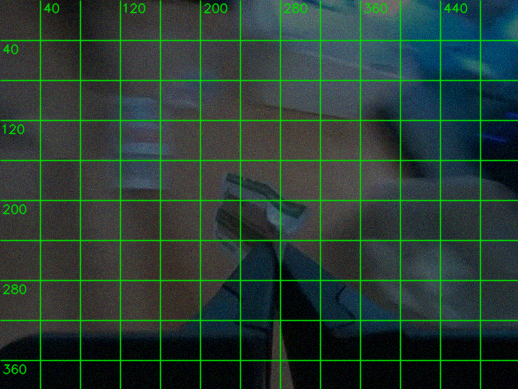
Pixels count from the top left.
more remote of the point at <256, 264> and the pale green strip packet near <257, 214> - the pale green strip packet near <257, 214>
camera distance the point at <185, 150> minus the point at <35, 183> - 7.7 centimetres
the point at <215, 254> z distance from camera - 27.7 centimetres
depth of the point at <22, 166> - 23.7 centimetres
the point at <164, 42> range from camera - 37.2 centimetres
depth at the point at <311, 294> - 7.1 centimetres
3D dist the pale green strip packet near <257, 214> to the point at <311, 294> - 4.9 centimetres
